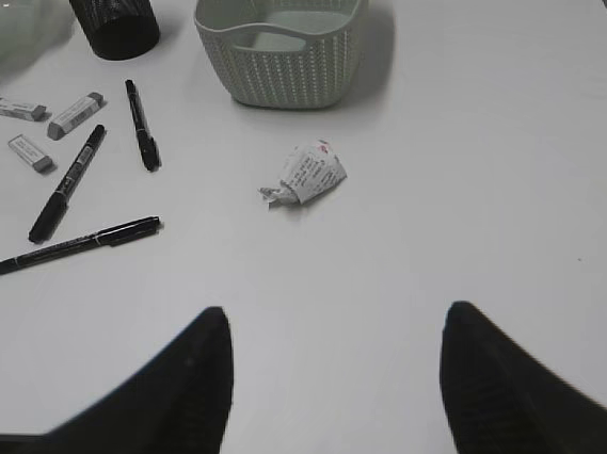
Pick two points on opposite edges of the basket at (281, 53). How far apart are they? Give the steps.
Actual size ≈ 13.8 cm
Opposite edges: (207, 54), (360, 54)
Size in pixels = 360 − 207 = 153 px
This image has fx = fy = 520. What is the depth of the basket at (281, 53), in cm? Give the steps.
Depth = focal length × actual size ÷ size in pixels = 520 × 13.8 ÷ 153 = 46.9 cm
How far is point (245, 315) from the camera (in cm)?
37.7
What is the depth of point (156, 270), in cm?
40.5
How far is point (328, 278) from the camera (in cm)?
39.1
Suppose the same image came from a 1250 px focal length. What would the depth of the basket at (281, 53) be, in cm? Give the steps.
Depth = focal length × actual size ÷ size in pixels = 1250 × 13.8 ÷ 153 = 112.7 cm
